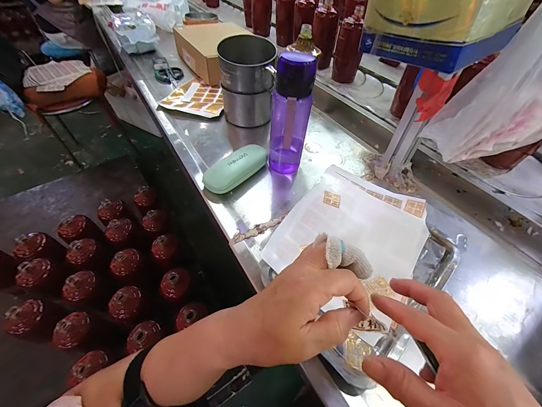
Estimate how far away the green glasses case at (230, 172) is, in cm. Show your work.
Endpoints: (205, 188), (265, 149)
Actual size ≈ 15.0 cm
Size in pixels = √((265 − 205)² + (188 − 149)²) = 72 px
Focal length ≈ 240 px
Distance from the camera = focal length × actual size ÷ size in pixels = 240 × 15.0 ÷ 72 = 50.0 cm
